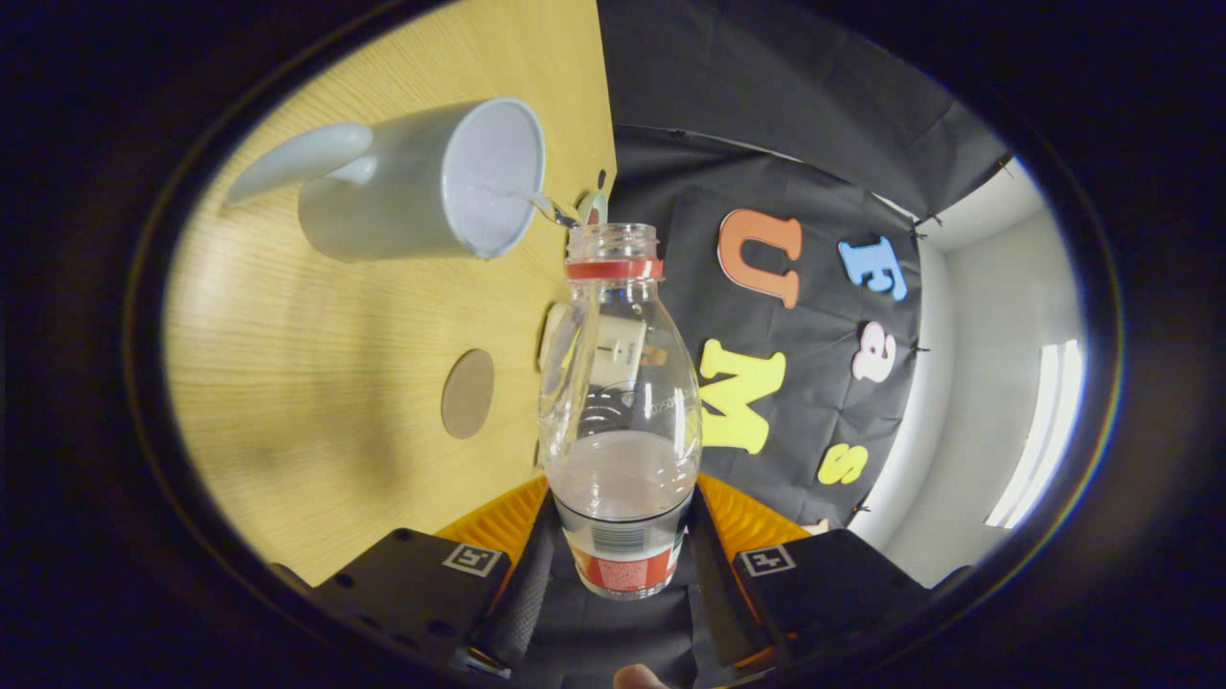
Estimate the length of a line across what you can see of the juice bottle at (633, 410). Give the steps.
Actual size: about 5.4 cm
Edges: (539, 409), (700, 412)
Size in the image = sqrt((700 - 539)^2 + (412 - 409)^2) = 161 px
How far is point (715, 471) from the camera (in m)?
0.855
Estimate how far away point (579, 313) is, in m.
0.097
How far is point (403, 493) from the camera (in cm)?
18.5
